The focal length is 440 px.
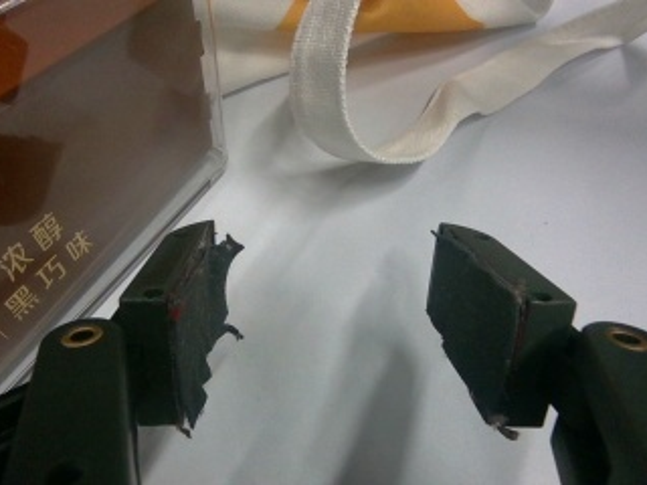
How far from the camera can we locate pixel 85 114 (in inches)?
3.51

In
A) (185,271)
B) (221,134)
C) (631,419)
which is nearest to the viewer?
(631,419)

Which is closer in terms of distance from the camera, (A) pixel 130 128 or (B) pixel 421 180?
(A) pixel 130 128

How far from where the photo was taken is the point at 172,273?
0.074 meters

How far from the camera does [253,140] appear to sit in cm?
16.0

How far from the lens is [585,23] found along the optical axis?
21.3 cm

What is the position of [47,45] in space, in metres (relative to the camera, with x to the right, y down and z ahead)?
(-0.050, -0.036, 0.076)

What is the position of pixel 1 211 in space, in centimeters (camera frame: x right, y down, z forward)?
(-6.2, -0.6, 7.9)

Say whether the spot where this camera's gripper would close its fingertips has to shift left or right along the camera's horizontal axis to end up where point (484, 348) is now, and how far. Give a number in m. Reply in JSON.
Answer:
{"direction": "right", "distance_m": 0.028}

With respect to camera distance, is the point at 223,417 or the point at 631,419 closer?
the point at 631,419

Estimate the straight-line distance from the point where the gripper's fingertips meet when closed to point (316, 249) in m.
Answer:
0.024

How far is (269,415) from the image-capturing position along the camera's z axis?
0.348 feet

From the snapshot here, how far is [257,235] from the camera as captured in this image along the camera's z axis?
0.136m

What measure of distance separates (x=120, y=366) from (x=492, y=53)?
208mm

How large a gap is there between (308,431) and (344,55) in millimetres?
93

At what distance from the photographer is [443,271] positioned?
0.090 metres

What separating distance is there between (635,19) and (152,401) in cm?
25.4

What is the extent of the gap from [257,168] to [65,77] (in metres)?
0.076

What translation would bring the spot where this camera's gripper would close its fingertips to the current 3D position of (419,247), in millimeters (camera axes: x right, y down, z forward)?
(30, -1, 28)

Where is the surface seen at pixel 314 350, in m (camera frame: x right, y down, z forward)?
(-0.003, 0.029, 0.117)

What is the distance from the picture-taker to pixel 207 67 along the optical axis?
12.1cm

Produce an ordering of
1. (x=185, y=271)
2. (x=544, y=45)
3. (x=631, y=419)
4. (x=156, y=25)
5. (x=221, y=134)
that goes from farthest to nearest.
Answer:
1. (x=544, y=45)
2. (x=221, y=134)
3. (x=156, y=25)
4. (x=185, y=271)
5. (x=631, y=419)

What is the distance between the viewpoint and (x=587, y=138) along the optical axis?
0.583 ft

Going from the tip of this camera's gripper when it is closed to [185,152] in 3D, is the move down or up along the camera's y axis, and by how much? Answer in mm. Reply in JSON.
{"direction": "up", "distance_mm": 29}

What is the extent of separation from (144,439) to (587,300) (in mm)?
128
